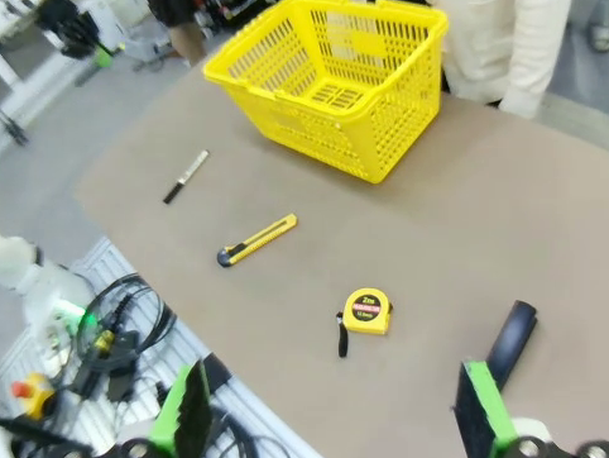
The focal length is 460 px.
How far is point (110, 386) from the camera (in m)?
0.82
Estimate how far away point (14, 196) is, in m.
2.92
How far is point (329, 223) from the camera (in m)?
0.71
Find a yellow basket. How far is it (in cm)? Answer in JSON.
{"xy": [334, 76], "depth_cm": 89.2}
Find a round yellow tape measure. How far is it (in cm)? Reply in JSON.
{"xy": [368, 308], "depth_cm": 58.3}
